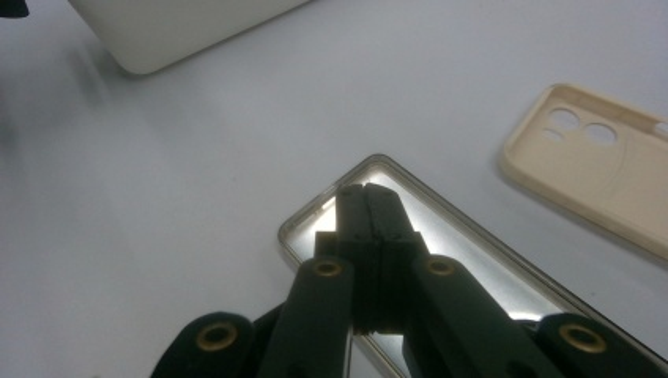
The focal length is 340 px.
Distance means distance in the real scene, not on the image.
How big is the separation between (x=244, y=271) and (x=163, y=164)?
9.7cm

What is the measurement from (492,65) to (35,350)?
0.32m

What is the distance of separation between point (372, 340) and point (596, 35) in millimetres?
270

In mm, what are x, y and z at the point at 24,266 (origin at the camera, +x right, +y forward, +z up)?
(-172, 190, -44)

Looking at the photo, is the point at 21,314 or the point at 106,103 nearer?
the point at 21,314

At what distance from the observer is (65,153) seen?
0.23 m

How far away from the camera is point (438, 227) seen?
0.590 ft

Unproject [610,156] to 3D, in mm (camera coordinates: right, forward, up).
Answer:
(156, 192, 18)

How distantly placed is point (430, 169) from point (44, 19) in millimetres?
385

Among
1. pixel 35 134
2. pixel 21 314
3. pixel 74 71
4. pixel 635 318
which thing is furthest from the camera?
pixel 74 71

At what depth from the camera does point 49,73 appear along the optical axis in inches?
11.07

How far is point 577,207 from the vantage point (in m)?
0.17

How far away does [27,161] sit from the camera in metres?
0.23

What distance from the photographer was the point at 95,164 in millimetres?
225

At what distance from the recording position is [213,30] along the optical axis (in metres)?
0.27

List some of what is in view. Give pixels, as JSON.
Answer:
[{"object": "dark translucent phone case", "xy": [473, 266]}]

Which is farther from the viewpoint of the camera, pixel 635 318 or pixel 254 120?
pixel 254 120

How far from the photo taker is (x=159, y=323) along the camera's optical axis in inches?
6.55
